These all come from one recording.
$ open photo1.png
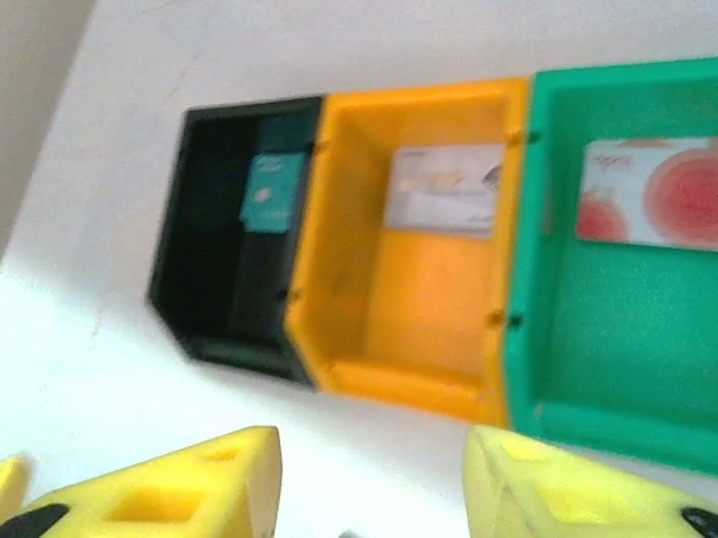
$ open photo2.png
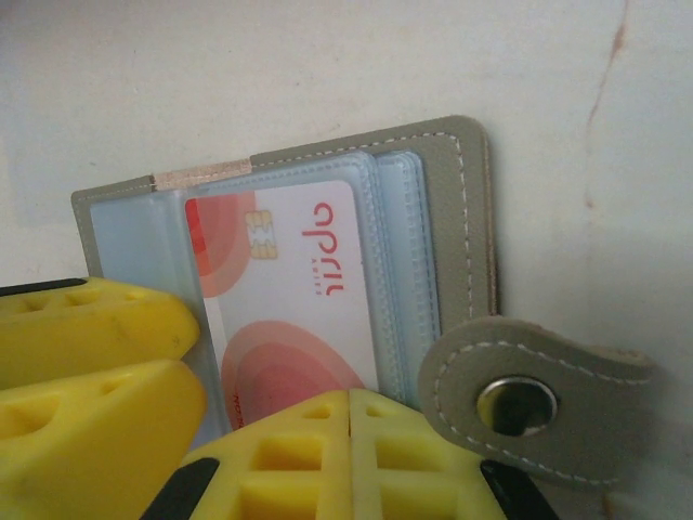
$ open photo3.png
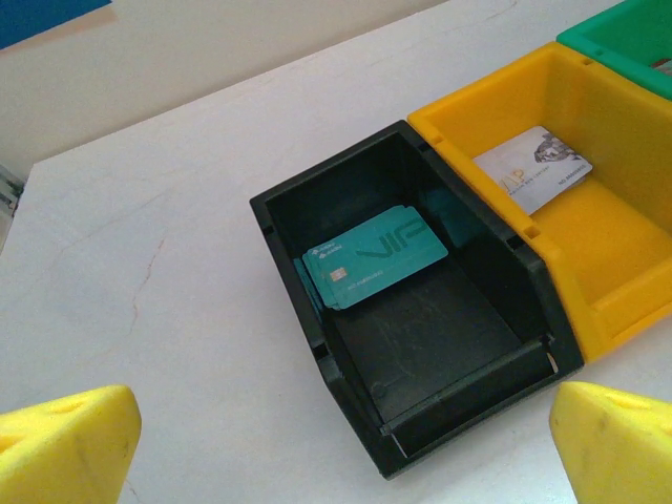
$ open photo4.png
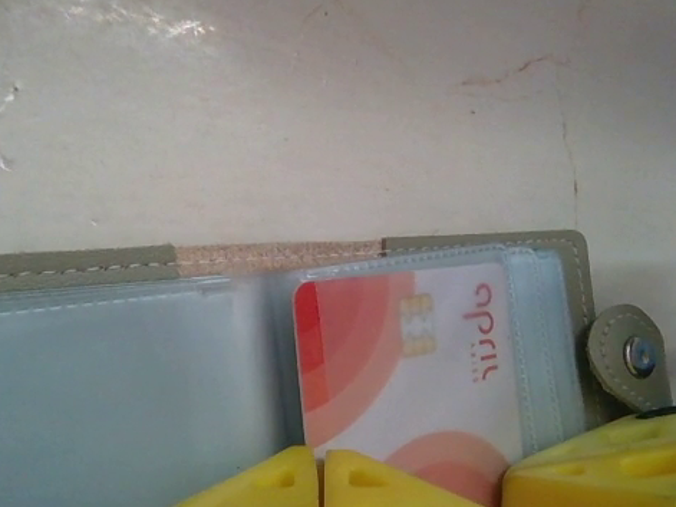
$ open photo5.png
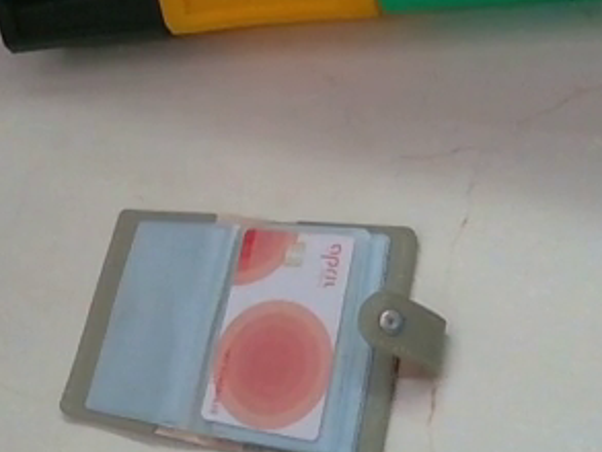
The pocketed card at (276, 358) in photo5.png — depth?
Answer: About 13.4 in.
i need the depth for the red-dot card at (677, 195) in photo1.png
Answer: Around 10.6 in.
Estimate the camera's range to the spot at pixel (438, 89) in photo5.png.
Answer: 14.7 in from the camera.
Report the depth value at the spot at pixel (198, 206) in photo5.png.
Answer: That's 15.8 in.
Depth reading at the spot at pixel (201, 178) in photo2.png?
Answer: Estimated at 4.7 in.
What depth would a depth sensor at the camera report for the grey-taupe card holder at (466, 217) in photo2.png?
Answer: 2.9 in or so.
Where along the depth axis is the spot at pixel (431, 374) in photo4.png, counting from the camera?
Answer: Estimated at 4.1 in.
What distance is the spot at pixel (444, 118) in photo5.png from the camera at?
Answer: 14.4 in.
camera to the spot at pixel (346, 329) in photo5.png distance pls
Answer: About 13.2 in.
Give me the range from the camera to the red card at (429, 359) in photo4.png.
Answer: Looks like 4.2 in.
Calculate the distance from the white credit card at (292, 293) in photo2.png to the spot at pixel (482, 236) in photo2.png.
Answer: ~1.7 in
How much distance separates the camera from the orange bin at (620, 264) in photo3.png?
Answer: Somewhere near 10.3 in.
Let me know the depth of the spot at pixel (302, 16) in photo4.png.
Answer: 4.5 in or so.
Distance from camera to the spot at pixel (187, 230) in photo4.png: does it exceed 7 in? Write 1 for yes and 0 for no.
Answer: 0
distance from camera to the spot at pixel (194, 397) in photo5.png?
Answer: The camera is 13.8 in from the spot at pixel (194, 397) in photo5.png.
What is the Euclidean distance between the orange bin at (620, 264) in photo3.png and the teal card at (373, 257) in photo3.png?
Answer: Close to 6.3 in.
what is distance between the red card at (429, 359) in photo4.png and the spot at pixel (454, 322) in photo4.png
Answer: roughly 0.4 in
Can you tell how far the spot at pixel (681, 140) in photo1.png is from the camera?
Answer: Depth: 10.7 in.
